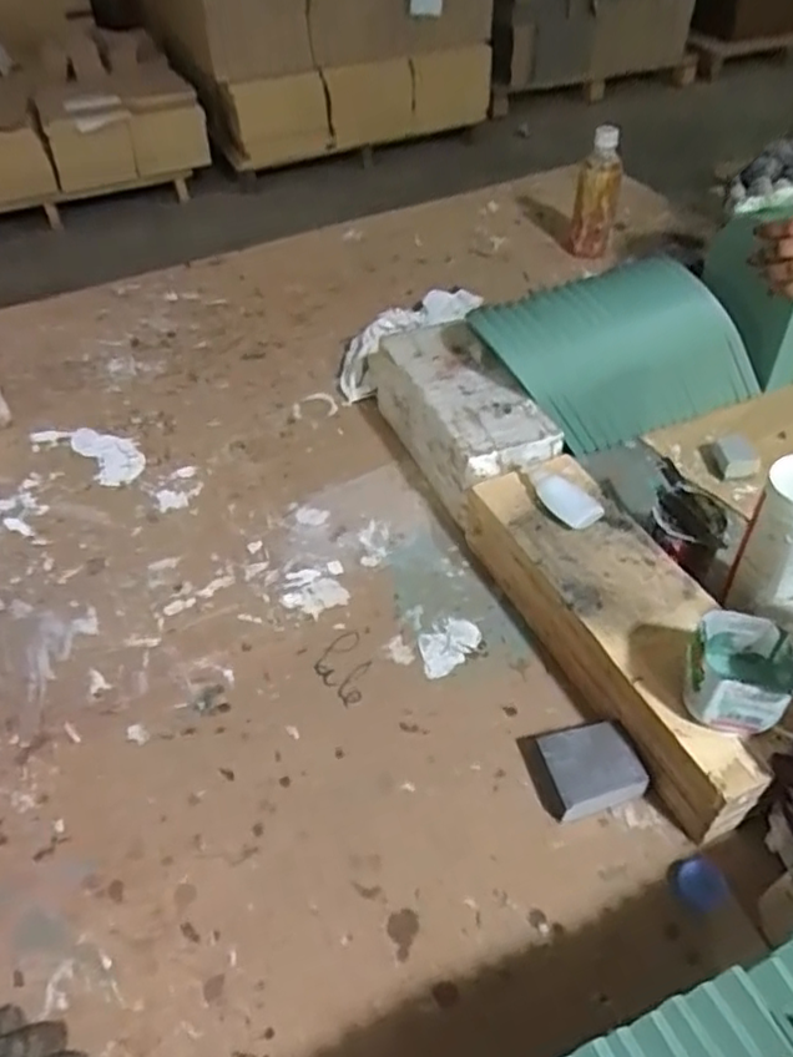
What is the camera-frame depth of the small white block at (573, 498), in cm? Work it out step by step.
Edges: (538, 479), (595, 523)
Real size parallel to the image plane ≈ 6.4 cm
Size in pixels = √((595 - 538)² + (523 - 479)²) = 72 px
Focal length ≈ 770 px
Depth = focal length × real size / size in pixels = 770 × 6.4 / 72 = 68.4 cm
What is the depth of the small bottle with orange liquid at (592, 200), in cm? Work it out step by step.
Edges: (607, 123), (587, 258)
Real size parallel to the image plane ≈ 18.7 cm
Size in pixels = √((607 - 587)² + (258 - 123)²) = 136 px
Depth = focal length × real size / size in pixels = 770 × 18.7 / 136 = 105.9 cm
